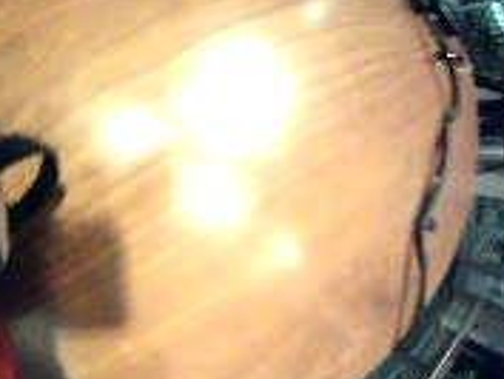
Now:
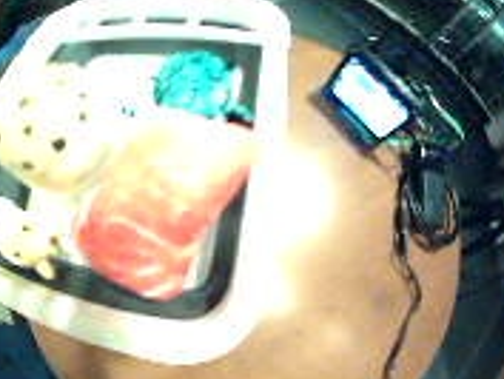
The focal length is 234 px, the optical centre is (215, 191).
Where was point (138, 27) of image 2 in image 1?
out of view
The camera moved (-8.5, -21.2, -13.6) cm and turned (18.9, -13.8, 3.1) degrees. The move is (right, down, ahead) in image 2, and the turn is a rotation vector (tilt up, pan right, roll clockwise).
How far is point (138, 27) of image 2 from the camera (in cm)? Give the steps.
Match in image 1: out of view, so can't triangulate
Depth by eye ≈ 22.6 cm
